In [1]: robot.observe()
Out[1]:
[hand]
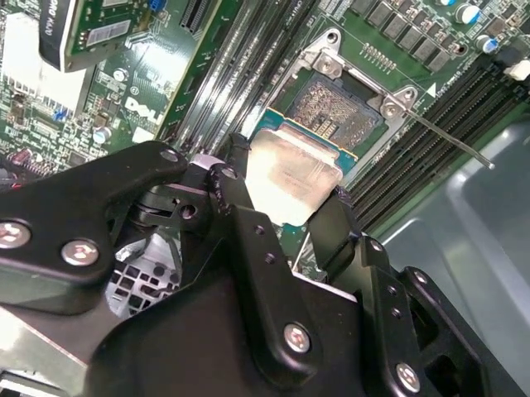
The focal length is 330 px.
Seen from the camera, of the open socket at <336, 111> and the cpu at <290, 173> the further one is the open socket.
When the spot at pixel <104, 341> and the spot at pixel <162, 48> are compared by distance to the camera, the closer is the spot at pixel <104, 341>.
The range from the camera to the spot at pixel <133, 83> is 19.8 cm.
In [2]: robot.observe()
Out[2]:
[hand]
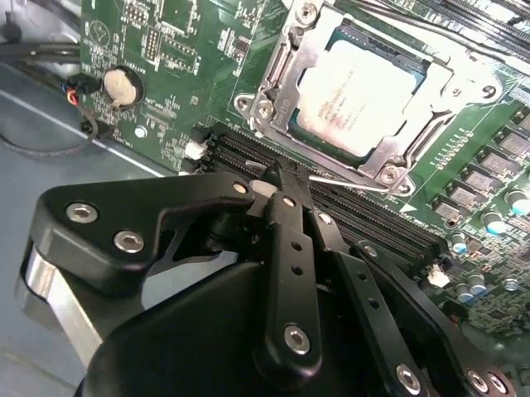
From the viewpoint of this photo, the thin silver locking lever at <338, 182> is 17.5 cm away.
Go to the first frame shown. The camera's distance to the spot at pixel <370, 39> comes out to 17.3 cm.
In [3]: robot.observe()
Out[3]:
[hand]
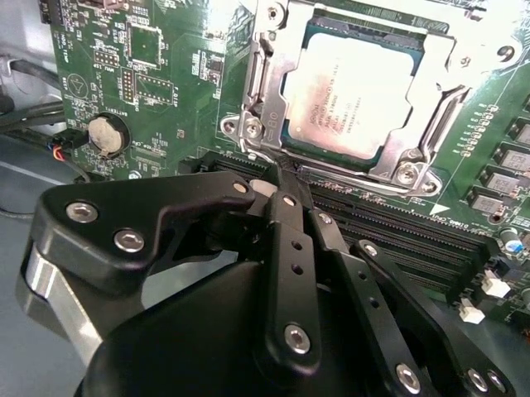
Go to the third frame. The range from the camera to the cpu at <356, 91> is 12.4 cm.
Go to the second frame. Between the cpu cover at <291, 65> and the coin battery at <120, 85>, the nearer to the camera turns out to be the cpu cover.
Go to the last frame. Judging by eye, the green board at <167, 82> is 15.3 cm from the camera.
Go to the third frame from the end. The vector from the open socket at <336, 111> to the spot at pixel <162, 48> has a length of 10.6 cm.
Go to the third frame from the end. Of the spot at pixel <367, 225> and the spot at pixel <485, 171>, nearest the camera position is the spot at pixel <485, 171>.
